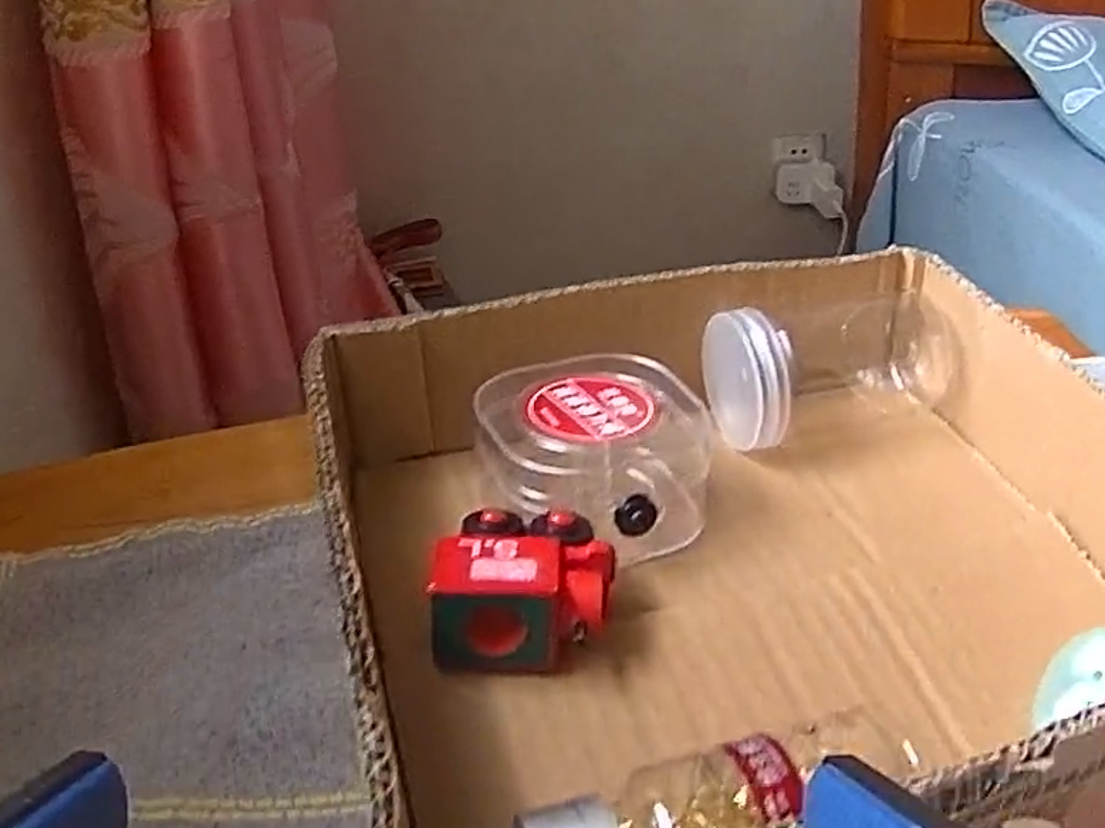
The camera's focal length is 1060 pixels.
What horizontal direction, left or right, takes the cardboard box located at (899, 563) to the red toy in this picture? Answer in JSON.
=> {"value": "left"}
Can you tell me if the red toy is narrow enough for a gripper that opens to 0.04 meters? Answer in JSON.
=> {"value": false}
